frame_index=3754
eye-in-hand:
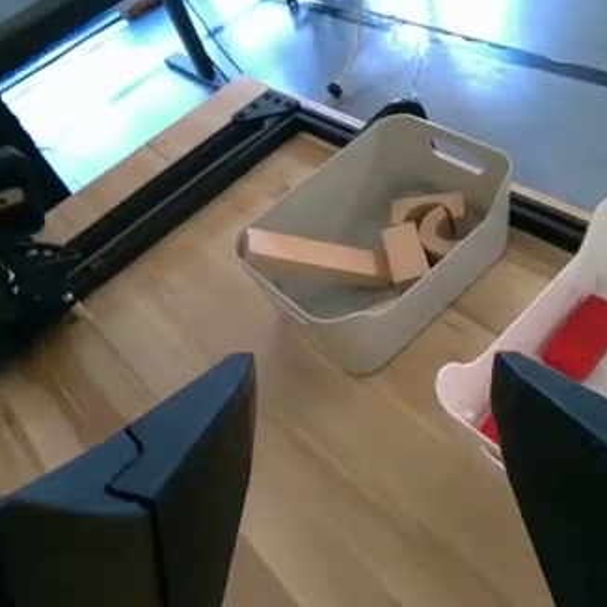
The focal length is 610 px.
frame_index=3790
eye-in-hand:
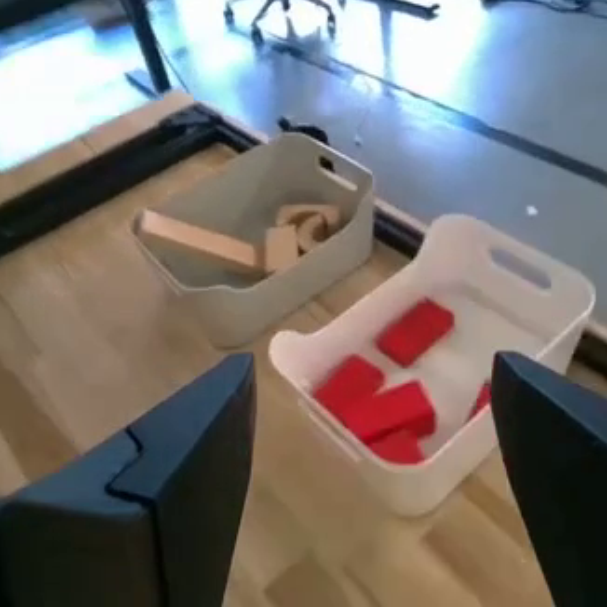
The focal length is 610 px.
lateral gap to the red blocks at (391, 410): Right: 3.5 centimetres.
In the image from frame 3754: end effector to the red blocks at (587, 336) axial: 27.7 centimetres.
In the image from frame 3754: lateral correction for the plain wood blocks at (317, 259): Left.
